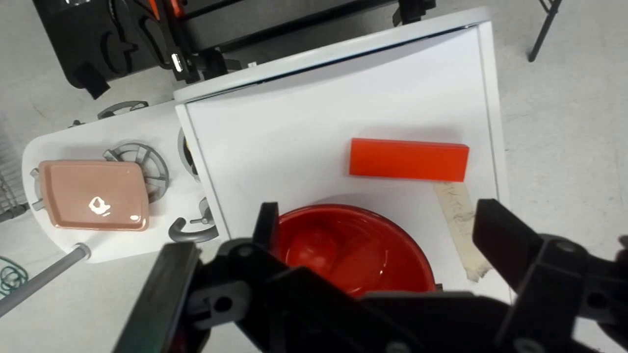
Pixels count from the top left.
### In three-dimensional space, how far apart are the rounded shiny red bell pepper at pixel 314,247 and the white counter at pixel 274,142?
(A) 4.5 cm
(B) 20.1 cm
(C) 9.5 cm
C

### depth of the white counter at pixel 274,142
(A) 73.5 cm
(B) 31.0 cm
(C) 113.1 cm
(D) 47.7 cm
B

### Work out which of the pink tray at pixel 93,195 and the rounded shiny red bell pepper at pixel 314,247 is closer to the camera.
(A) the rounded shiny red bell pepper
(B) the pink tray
A

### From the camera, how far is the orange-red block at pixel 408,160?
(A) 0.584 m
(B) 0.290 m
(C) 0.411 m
B

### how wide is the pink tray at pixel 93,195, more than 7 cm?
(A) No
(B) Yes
B

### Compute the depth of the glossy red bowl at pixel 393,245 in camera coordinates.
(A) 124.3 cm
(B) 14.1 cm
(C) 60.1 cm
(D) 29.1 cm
D

